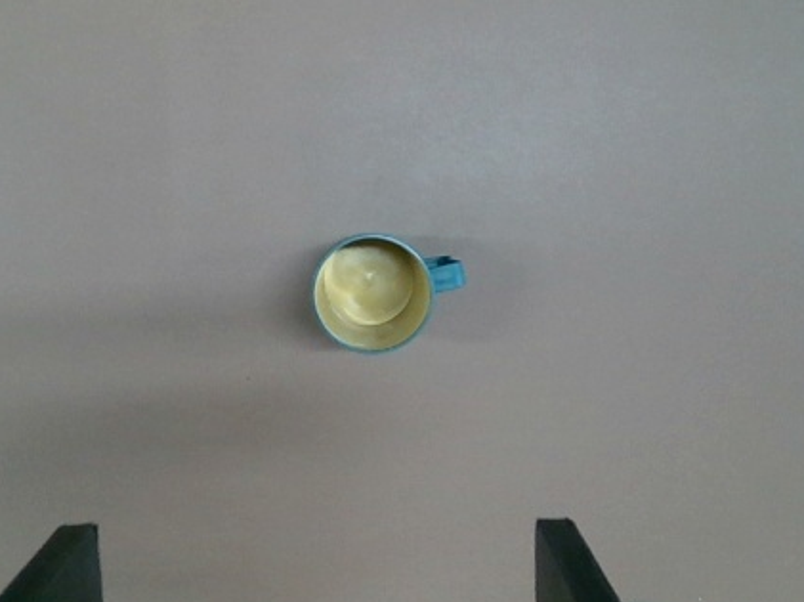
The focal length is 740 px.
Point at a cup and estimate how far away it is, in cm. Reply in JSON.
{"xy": [373, 287], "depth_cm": 59.0}
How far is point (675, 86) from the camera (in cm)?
58.6
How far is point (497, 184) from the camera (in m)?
0.589
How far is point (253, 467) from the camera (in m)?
0.601
